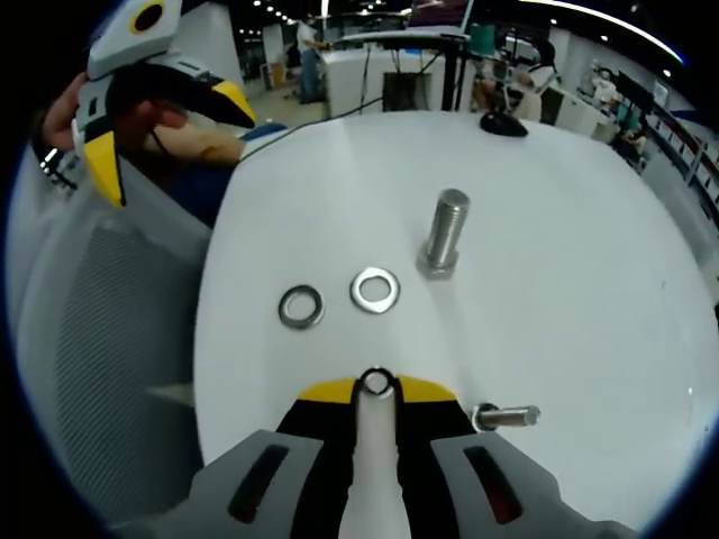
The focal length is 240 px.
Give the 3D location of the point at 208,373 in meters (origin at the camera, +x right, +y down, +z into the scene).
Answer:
(-0.121, 0.075, 0.141)

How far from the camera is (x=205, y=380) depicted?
0.138m

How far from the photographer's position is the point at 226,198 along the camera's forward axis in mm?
259

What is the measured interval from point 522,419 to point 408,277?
0.414ft

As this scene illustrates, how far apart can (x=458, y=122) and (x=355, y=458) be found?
0.483 m

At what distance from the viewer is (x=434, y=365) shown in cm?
13.9

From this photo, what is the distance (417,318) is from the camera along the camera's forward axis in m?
0.158

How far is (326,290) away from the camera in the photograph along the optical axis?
17.5cm

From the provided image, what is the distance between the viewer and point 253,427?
0.120 meters

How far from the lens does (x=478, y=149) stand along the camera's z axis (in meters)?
0.286

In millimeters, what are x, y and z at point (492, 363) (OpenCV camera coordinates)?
(84, 59, 135)

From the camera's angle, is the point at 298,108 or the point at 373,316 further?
the point at 298,108

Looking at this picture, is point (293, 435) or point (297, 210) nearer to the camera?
point (293, 435)

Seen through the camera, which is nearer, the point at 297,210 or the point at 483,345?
the point at 483,345

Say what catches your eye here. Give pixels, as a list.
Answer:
- small washer [376,383]

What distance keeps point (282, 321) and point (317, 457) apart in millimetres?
124

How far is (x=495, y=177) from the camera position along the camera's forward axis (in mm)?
245

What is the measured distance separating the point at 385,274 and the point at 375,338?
4.9cm
